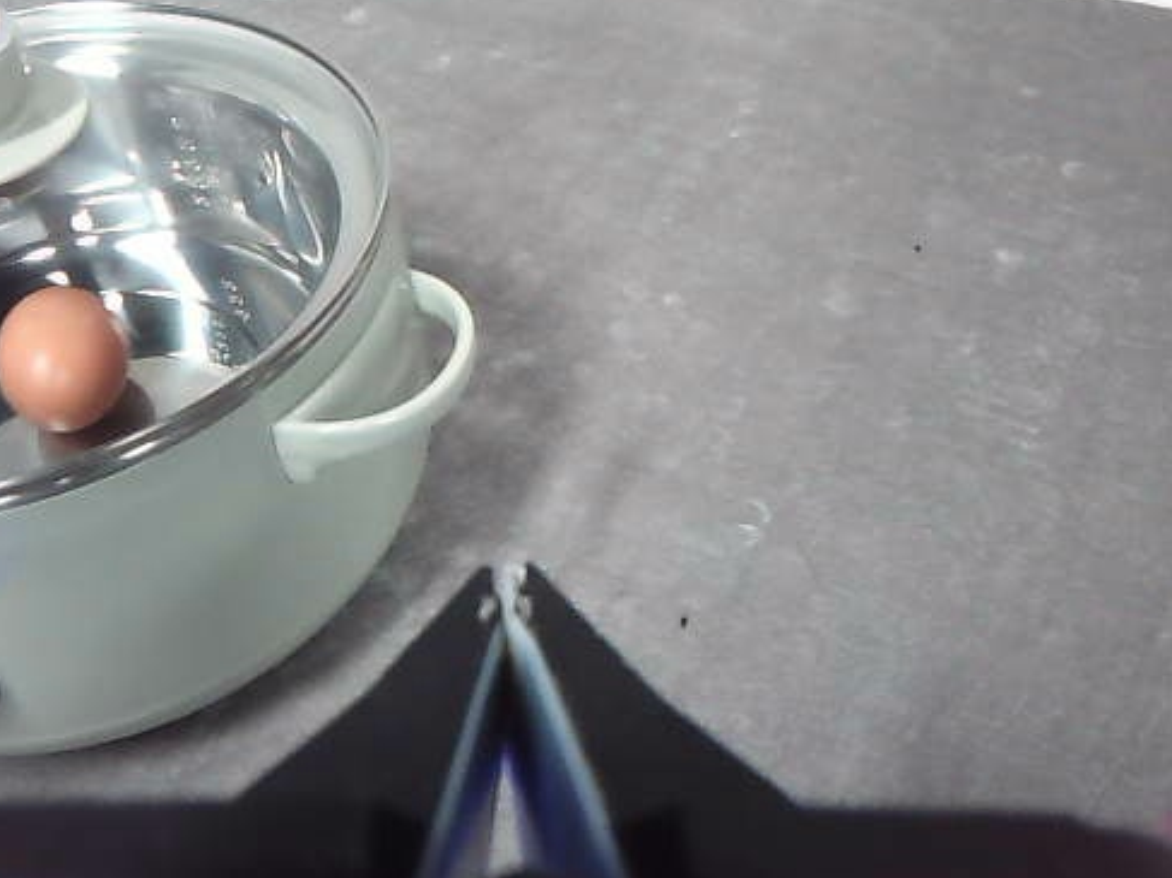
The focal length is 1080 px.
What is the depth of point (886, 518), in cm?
40.5
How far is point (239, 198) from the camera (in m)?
0.41
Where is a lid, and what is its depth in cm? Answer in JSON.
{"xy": [155, 171], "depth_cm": 41.1}
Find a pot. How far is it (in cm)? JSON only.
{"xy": [179, 580], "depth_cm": 29.6}
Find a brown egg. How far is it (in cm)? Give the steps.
Pixel: (63, 354)
Endpoints: (16, 307), (107, 416)
Size in the image = √((107 - 16)² + (416 - 307)²) = 142 px
Actual size ≈ 4.7 cm
Distance = focal length × actual size / size in the image = 1080 × 4.7 / 142 = 35.7 cm
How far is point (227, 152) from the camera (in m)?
0.40
